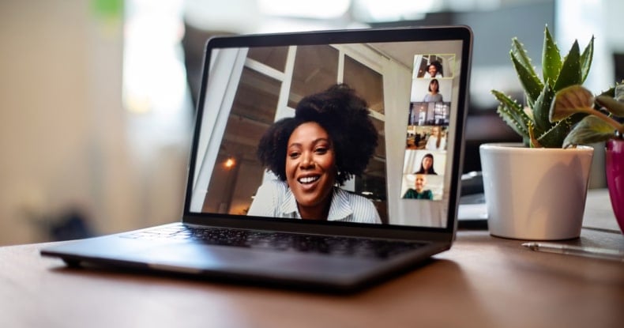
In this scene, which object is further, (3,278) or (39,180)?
(39,180)

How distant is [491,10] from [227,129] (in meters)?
1.56

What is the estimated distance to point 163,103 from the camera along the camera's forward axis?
238cm

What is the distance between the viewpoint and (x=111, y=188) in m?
2.32

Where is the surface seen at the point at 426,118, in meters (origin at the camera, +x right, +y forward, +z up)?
(0.12, 0.67, 0.05)

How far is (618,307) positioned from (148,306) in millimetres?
317

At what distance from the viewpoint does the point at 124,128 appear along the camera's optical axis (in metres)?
2.35

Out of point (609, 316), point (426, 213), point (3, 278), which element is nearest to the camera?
point (609, 316)

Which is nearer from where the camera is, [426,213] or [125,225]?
[426,213]

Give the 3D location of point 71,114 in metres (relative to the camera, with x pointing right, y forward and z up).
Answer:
(-0.81, 2.24, 0.17)

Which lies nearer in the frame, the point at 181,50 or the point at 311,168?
the point at 311,168

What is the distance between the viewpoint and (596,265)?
593 mm

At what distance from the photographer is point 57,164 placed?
2203mm

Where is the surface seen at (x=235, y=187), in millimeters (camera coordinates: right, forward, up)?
(-86, 746, -27)

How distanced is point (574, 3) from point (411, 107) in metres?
1.91

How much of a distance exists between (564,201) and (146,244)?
446 mm

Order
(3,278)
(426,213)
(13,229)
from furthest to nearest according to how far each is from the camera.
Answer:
(13,229) → (426,213) → (3,278)

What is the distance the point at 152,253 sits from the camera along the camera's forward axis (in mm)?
550

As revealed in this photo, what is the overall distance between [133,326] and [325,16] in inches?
81.4

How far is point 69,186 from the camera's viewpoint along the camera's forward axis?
7.29 feet

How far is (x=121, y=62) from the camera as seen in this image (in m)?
2.32

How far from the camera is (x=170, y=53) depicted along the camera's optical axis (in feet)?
7.67

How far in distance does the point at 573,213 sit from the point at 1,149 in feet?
6.31
